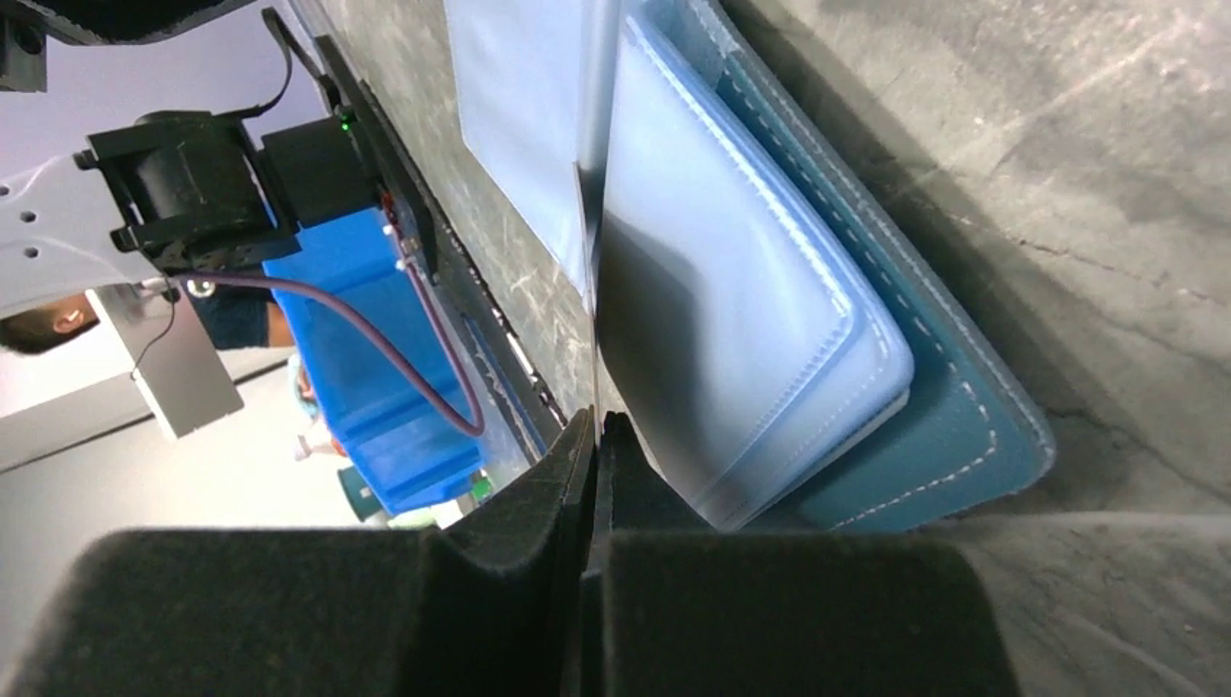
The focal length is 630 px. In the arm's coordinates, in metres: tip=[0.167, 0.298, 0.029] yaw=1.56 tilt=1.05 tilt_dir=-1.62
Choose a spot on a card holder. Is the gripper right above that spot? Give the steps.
Card holder: at (754, 344)
Spot straight below the gripper: (670, 393)
Error right in the image: about 0.033 m
Error up in the image: about 0.055 m
Image right, in the arm's axes = (cos(yaw), sin(yaw)) = (cos(1.56), sin(1.56)) = (0.011, 1.000)
Image up, in the arm's axes = (-sin(yaw), cos(yaw)) = (-1.000, 0.011)
Move = error right * image right + error up * image up = 0.033 * (0.011, 1.000) + 0.055 * (-1.000, 0.011) = (-0.055, 0.034) m
New position = tip + move = (0.167, 0.298) + (-0.055, 0.034) = (0.112, 0.332) m
Distance to move = sqrt((-0.055)^2 + 0.034^2) = 0.065 m
Lined up (within 0.02 m)? 0.065 >= 0.02, so no
